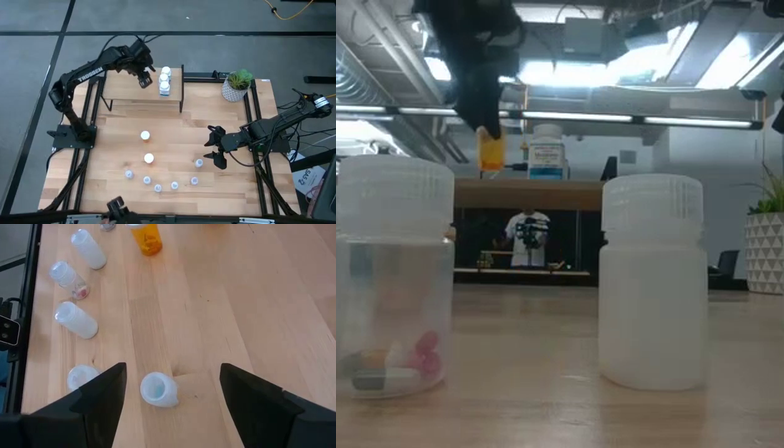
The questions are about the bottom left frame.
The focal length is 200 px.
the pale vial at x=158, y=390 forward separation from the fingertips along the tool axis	72mm
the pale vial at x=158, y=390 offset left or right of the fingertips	9mm to the left
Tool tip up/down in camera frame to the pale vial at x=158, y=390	Down
